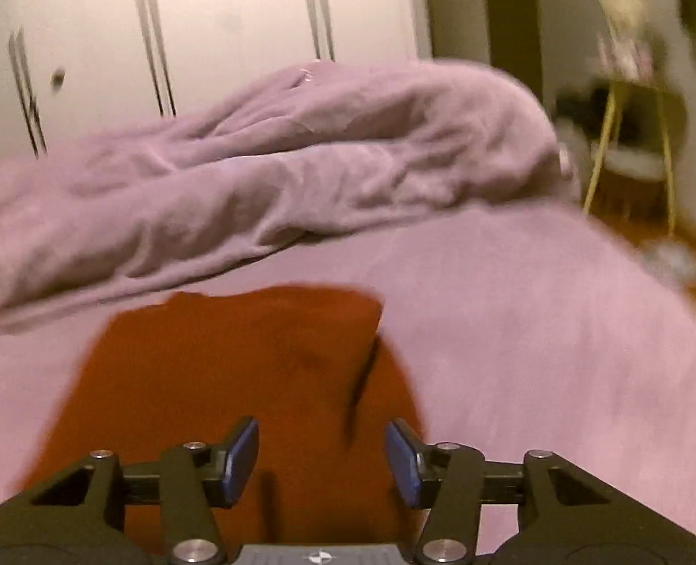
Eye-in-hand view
<question>So how far away from us is pixel (x=560, y=320) in this picture? A rough figure will do.</question>
<answer>About 0.3 m</answer>
<question>Check: pixel (x=115, y=38) nearer than 0.98 m to camera? True or false?</question>
<answer>False</answer>
<question>Find which of pixel (x=224, y=61) and pixel (x=571, y=452) lies farther from the camera.</question>
<answer>Pixel (x=224, y=61)</answer>
